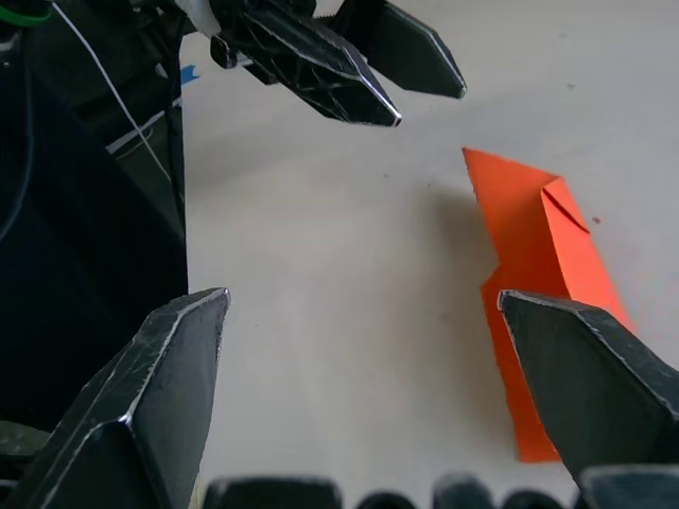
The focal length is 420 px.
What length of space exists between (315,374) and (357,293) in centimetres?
4.6

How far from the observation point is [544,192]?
17.7 centimetres

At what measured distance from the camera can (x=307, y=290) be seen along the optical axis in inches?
8.76

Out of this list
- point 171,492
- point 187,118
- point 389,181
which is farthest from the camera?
point 187,118

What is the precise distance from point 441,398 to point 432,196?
11.9 centimetres

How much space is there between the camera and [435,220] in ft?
0.763

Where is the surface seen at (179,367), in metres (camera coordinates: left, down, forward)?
(0.027, 0.020, 0.070)

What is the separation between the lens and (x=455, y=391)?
6.74 inches

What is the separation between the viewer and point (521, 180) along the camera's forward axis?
188 millimetres

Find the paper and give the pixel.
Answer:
(541, 266)

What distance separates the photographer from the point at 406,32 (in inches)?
6.66

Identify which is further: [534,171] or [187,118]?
[187,118]

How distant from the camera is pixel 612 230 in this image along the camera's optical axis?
202 millimetres

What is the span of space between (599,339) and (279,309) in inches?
6.67

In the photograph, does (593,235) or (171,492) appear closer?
(171,492)

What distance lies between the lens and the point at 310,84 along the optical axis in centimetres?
16.5

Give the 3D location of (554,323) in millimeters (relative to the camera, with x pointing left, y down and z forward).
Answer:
(-42, 14, 80)
